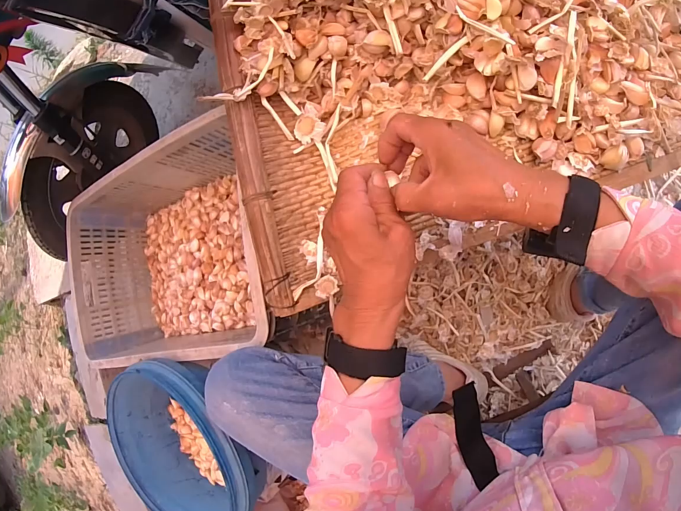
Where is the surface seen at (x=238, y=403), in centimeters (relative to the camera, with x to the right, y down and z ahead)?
(-12.7, 16.8, 38.9)

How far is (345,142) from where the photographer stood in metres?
0.421

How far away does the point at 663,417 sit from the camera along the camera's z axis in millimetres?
210

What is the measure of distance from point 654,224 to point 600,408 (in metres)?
0.196

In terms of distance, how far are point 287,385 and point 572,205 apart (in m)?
0.355

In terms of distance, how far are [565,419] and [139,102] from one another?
44.03 inches

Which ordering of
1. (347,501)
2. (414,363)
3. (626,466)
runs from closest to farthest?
(626,466), (347,501), (414,363)

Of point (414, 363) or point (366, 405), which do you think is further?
point (414, 363)

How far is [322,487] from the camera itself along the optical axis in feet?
0.802

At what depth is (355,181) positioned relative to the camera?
0.261 metres

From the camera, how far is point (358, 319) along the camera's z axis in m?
0.261

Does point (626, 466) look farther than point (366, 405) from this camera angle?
No

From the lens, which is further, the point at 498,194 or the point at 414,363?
the point at 414,363

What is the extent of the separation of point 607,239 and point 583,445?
19.2 cm

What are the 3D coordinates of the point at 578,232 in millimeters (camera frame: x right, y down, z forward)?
(146, -18, 189)

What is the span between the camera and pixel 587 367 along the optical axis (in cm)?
29.1

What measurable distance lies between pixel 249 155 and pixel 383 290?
238 millimetres

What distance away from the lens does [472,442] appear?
1.023ft

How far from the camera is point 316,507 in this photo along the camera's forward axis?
0.797 ft

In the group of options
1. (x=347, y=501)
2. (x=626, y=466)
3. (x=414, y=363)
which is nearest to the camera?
(x=626, y=466)

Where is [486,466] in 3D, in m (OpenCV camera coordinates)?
(0.130, 0.198, 0.276)

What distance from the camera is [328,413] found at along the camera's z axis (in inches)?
10.21

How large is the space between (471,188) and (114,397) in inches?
26.64
